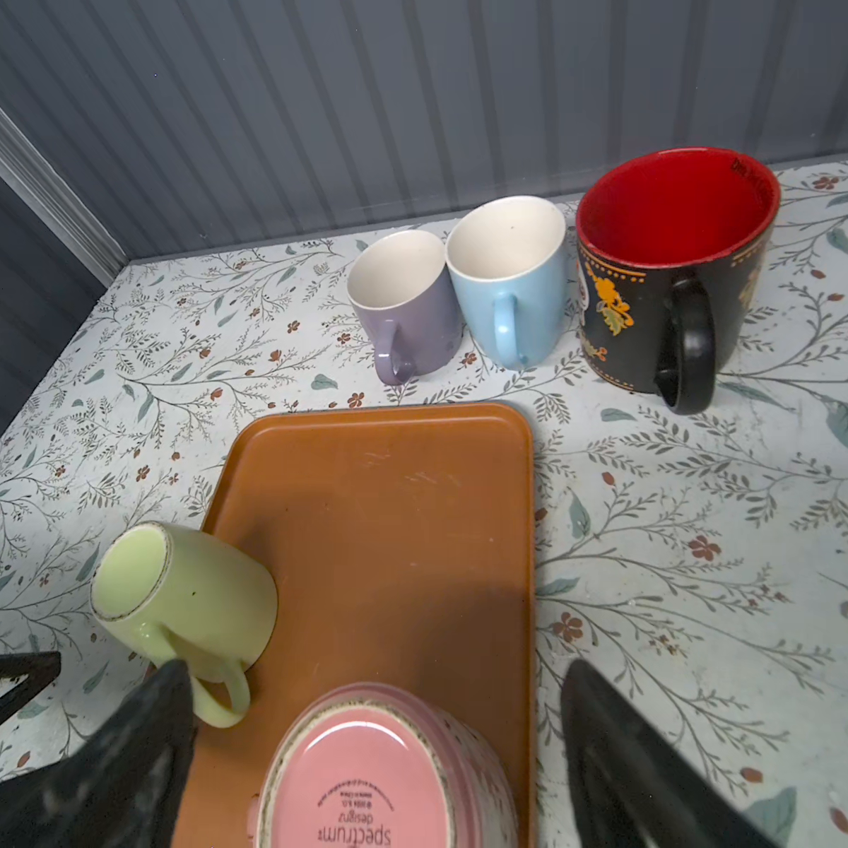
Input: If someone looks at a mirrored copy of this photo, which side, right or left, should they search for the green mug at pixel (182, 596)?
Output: right
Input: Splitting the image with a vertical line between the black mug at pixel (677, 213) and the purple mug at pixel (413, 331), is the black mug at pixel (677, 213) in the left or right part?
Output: right
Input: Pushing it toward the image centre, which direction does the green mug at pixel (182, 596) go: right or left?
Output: right
